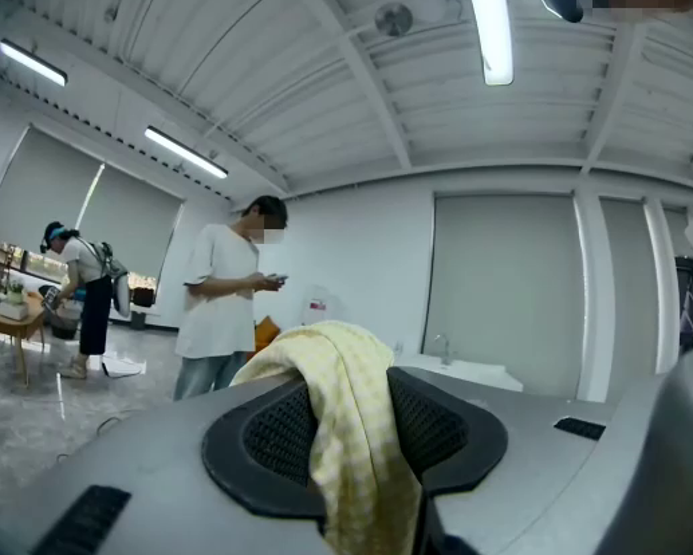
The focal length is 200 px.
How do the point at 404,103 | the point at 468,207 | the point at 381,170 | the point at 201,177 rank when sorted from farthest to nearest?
the point at 201,177 → the point at 381,170 → the point at 468,207 → the point at 404,103

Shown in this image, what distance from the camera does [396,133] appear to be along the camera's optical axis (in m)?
1.521

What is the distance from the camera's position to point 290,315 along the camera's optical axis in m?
2.509

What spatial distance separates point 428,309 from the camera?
1.862 m

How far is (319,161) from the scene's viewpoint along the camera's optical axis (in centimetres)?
236.5

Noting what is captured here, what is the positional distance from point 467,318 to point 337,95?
232.5 cm

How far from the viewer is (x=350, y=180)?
234.4 cm

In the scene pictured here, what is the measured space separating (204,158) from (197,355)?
7.856 ft

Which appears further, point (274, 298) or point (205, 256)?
point (274, 298)

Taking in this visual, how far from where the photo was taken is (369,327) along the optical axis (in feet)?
6.591

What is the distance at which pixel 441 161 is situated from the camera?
1.782 metres

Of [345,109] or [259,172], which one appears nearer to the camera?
[345,109]

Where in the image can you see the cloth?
[347,382]

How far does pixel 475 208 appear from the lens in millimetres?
1842

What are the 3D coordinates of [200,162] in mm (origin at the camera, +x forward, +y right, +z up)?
(1961, -1797, 1395)

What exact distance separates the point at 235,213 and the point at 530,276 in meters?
4.828

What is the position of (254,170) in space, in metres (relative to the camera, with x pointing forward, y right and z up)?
(2.375, -1.239, 1.420)

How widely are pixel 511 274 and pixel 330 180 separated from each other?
92.38 inches
